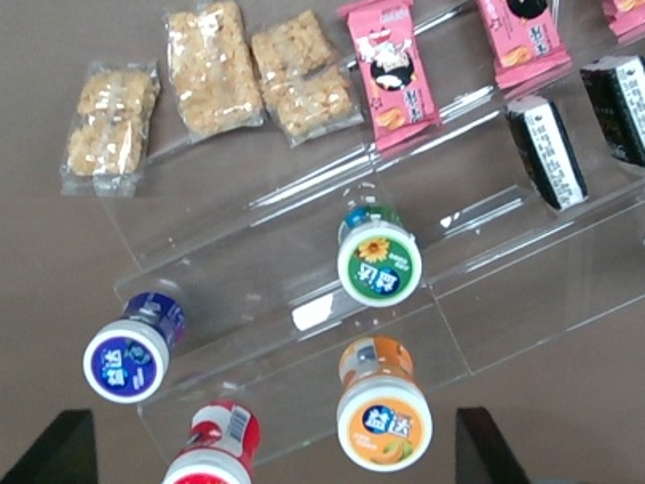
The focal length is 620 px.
Is the gripper lined up with the green gum near (377, 262) to within 0.03 m?
[1] No
[2] Yes

[1]

does the gripper need to shift right to line up with the riser near (401, 357)
[1] Yes
[2] No

[1]

Still short of the riser near (401, 357) after the jaws advance 0.1 m straight ahead?
[1] No
[2] Yes

[2]

